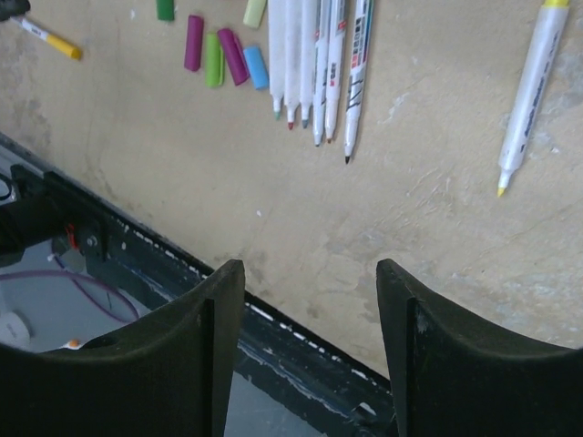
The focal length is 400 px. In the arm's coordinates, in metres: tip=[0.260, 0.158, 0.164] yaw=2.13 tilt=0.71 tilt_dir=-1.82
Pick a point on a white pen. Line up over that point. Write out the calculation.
White pen: at (337, 25)
Going straight down, the gripper lands at: (426, 171)
Offset right in the picture ≈ -0.064 m
Offset up in the picture ≈ 0.092 m
Picture right, in the arm's axes = (cos(yaw), sin(yaw)) = (cos(2.13), sin(2.13)) = (-0.531, 0.848)
Picture up, in the arm's axes = (-sin(yaw), cos(yaw)) = (-0.848, -0.531)
Move = offset right × picture right + offset up × picture up = -0.064 × (-0.531, 0.848) + 0.092 × (-0.848, -0.531) = (-0.044, -0.103) m
Goal = tip + move = (0.260, 0.158) + (-0.044, -0.103) = (0.216, 0.055) m
Length of the move = √((-0.044)² + (-0.103)²) = 0.112 m
Lined up already (within 0.02 m)? 0.112 ≥ 0.02, so no
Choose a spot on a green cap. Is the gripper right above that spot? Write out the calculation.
Green cap: at (214, 54)
Going straight down, the gripper lands at: (426, 171)
Offset right in the picture ≈ -0.173 m
Offset up in the picture ≈ 0.075 m
Picture right, in the arm's axes = (cos(yaw), sin(yaw)) = (cos(2.13), sin(2.13)) = (-0.531, 0.848)
Picture up, in the arm's axes = (-sin(yaw), cos(yaw)) = (-0.848, -0.531)
Move = offset right × picture right + offset up × picture up = -0.173 × (-0.531, 0.848) + 0.075 × (-0.848, -0.531) = (0.028, -0.187) m
Goal = tip + move = (0.260, 0.158) + (0.028, -0.187) = (0.288, -0.029) m
Length of the move = √(0.028² + (-0.187)²) = 0.189 m
Lined up (within 0.02 m)? 0.189 ≥ 0.02, so no
